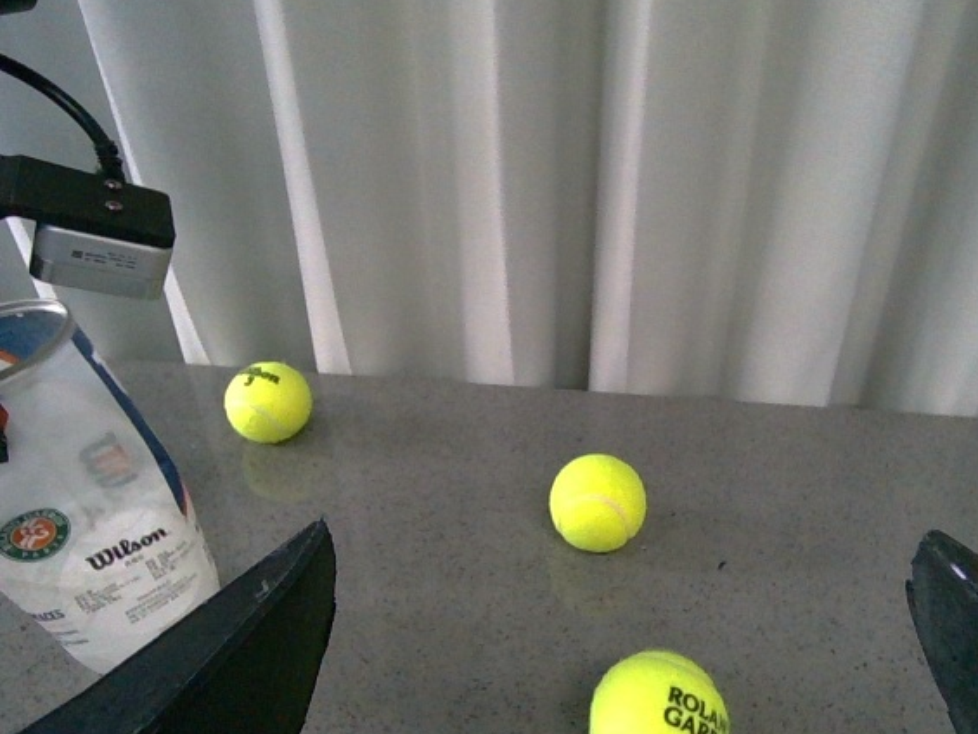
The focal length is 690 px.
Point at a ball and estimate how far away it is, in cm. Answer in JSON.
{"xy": [660, 727], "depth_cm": 31.3}
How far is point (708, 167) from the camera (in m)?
0.590
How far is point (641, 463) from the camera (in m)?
0.592
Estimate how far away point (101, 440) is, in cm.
28.8
